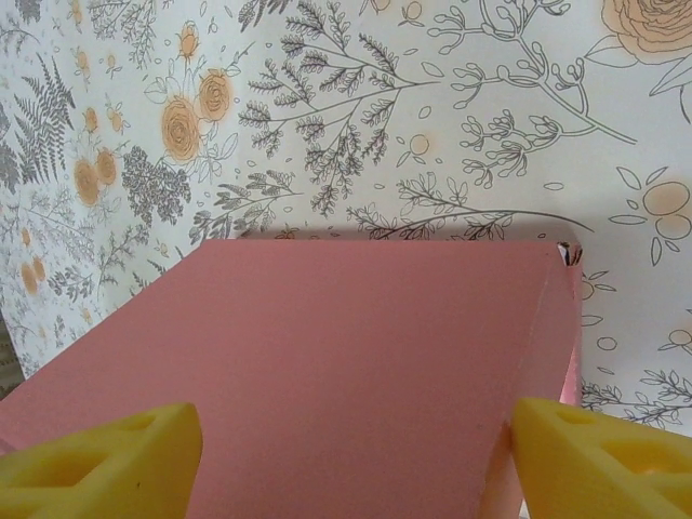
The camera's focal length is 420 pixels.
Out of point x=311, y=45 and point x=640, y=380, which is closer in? Point x=640, y=380
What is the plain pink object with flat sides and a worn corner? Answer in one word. Box
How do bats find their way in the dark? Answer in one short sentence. Many bats make high-pitched sounds and listen for the echoes.
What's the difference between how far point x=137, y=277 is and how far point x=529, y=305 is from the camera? 225 millimetres
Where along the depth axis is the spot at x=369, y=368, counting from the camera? 123 millimetres
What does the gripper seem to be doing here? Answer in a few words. Gripping or reaching for a box
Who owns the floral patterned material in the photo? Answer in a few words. Can't tell from the photo
